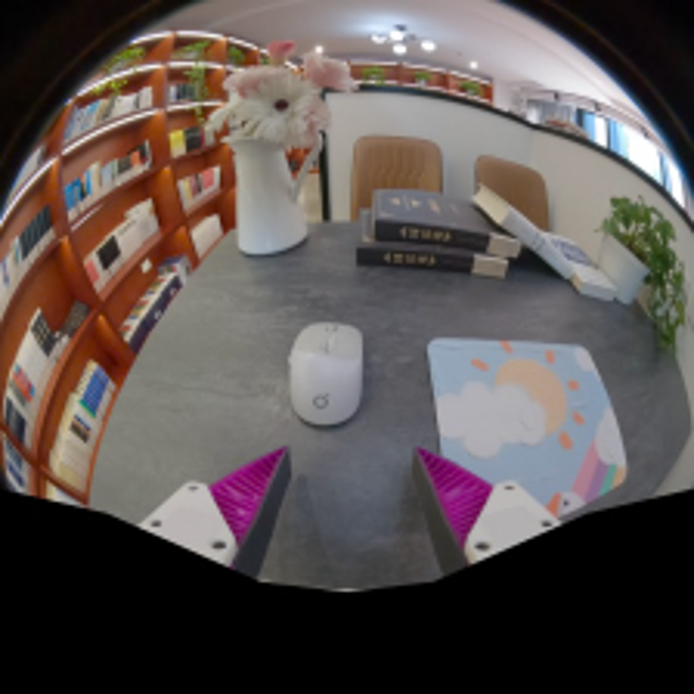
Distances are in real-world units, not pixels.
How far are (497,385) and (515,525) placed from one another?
0.20 meters

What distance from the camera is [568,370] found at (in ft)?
0.80

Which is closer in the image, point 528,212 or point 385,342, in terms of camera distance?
point 385,342

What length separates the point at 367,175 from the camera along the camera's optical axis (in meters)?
1.02

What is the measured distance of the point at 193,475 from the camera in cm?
18.4

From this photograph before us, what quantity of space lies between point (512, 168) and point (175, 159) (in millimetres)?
1860

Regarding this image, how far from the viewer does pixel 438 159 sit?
952mm

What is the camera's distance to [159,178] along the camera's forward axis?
1.07 metres

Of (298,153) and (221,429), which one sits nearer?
(221,429)

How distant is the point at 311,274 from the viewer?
371mm

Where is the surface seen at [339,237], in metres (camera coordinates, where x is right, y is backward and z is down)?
(-0.015, -0.452, -0.192)

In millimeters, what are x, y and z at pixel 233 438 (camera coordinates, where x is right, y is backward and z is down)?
(-98, -211, 80)

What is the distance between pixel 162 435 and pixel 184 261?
1.73 metres

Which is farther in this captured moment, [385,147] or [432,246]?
[385,147]

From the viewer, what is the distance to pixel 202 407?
0.23 meters

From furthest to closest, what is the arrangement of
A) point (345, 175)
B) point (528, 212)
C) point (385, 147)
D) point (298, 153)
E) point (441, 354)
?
point (298, 153)
point (345, 175)
point (385, 147)
point (528, 212)
point (441, 354)

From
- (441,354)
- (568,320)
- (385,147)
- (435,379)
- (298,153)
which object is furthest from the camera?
(298,153)

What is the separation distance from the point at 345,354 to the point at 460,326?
5.98 inches

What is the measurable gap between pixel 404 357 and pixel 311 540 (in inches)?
7.42

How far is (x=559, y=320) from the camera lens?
304 mm

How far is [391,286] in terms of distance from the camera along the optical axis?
346mm

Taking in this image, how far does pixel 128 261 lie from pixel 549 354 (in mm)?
1673

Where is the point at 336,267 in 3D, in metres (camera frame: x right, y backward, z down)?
(-0.017, -0.379, -0.112)
